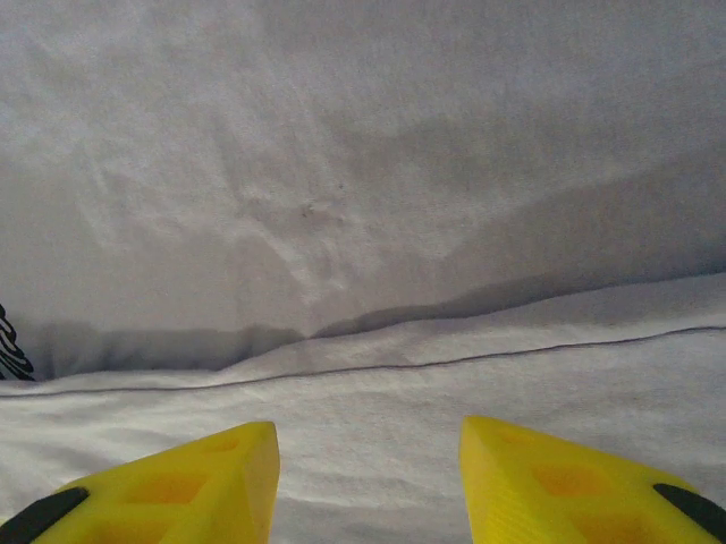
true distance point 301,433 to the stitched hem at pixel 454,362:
73 mm.
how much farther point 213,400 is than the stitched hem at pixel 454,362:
45 mm.
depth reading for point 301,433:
175 mm.
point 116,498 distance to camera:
62 mm.
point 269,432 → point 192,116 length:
108 mm.
